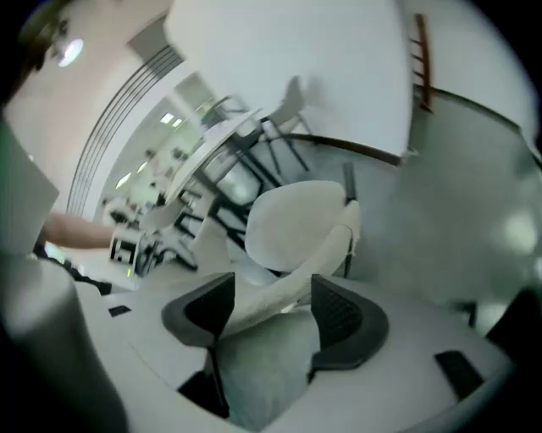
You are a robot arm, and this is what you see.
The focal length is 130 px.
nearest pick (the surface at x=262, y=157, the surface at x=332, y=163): the surface at x=332, y=163
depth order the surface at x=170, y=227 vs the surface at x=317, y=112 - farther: the surface at x=317, y=112
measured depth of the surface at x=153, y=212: 803 millimetres
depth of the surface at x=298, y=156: 1131 millimetres
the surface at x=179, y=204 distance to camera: 1059 millimetres
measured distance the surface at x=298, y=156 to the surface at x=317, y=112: 521 millimetres
